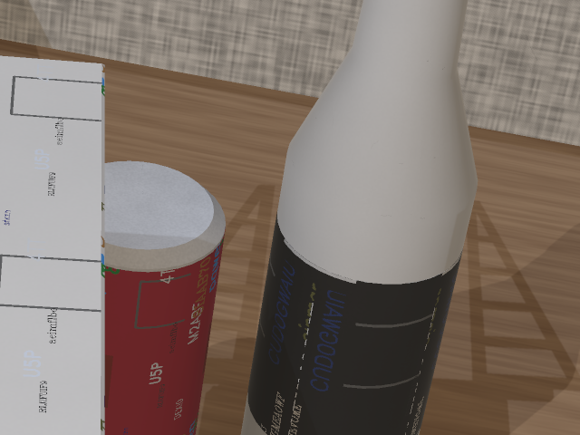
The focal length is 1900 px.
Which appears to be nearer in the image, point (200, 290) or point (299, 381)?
point (200, 290)

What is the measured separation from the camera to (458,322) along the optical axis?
75.9 centimetres

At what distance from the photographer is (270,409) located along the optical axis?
0.623 m

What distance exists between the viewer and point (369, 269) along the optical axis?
57.6cm

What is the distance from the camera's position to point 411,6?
1.776 ft

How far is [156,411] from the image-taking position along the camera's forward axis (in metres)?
0.579

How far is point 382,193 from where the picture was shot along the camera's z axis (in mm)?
564

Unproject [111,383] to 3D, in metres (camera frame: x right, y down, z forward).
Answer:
(-0.054, 0.050, 0.569)

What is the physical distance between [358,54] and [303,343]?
0.321ft

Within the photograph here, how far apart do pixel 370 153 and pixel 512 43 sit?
385 mm

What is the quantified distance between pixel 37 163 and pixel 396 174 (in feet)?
0.543

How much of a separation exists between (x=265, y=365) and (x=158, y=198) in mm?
82

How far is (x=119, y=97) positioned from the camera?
2.823ft

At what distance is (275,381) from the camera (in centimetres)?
61.6

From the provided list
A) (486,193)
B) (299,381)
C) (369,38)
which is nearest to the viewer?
(369,38)

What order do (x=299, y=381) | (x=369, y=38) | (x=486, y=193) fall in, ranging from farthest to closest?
(x=486, y=193) → (x=299, y=381) → (x=369, y=38)

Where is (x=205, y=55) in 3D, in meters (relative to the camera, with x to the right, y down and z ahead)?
(-0.043, -0.081, 0.956)

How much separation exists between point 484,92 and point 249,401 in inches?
13.82

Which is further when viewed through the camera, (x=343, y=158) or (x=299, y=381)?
(x=299, y=381)

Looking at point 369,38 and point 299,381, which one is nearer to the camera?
point 369,38

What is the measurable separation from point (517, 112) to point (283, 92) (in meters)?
0.136

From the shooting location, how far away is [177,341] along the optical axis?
1.857 feet

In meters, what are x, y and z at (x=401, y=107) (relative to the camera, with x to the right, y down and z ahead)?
(0.032, -0.032, 0.557)
